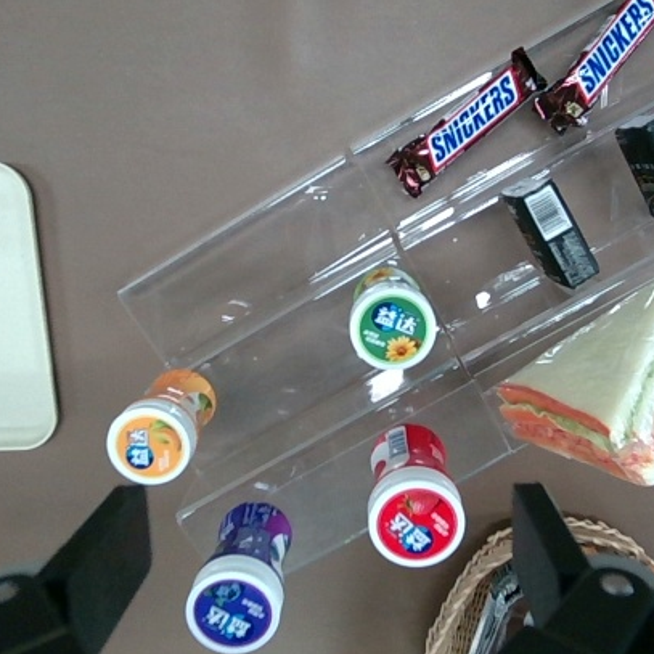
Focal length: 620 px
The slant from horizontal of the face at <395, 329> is 2 deg.
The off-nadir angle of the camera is 15 deg.
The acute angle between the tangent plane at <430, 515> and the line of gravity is 85 deg.
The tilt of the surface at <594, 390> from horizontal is 78 deg.
